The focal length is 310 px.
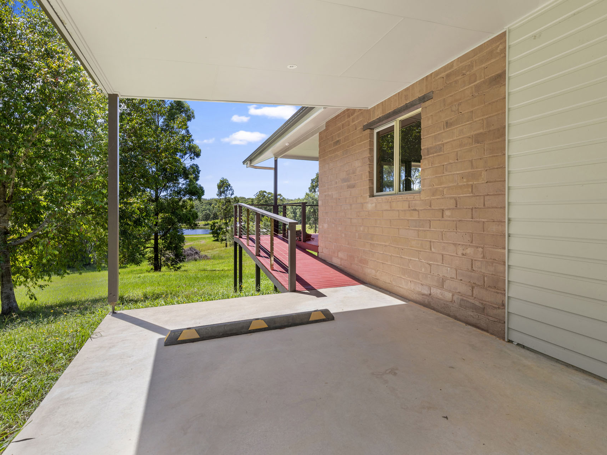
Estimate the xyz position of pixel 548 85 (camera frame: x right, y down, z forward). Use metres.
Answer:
(1.79, -1.03, 2.23)

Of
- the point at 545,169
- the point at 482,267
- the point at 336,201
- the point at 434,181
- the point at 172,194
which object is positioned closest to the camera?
the point at 545,169

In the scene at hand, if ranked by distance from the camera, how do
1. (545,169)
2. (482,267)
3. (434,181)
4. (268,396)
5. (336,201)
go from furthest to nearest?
(336,201) > (434,181) > (482,267) > (545,169) > (268,396)

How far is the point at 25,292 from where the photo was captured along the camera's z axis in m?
9.07

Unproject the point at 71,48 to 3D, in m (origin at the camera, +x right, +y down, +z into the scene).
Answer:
(-2.01, -1.55, 2.76)

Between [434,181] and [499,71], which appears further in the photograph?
[434,181]

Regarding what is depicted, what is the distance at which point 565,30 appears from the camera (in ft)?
6.98

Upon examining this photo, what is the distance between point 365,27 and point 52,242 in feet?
28.9

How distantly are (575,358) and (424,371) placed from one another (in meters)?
1.06

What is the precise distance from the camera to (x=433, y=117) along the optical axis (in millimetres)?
3387

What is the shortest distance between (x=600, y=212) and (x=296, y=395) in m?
2.23

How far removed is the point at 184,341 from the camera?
267 centimetres

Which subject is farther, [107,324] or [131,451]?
[107,324]

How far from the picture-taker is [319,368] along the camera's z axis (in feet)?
7.11

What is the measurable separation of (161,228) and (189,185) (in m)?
2.23

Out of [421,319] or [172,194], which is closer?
[421,319]

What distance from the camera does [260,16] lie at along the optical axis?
2.32 m

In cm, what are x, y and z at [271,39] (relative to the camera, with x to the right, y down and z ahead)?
(-26, -158, 264)

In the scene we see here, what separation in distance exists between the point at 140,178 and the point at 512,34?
1157 centimetres

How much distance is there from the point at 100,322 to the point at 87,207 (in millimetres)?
6391

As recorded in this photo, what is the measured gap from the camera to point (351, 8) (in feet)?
7.27

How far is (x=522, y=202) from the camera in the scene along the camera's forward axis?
2416mm

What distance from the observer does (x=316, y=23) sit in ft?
7.91
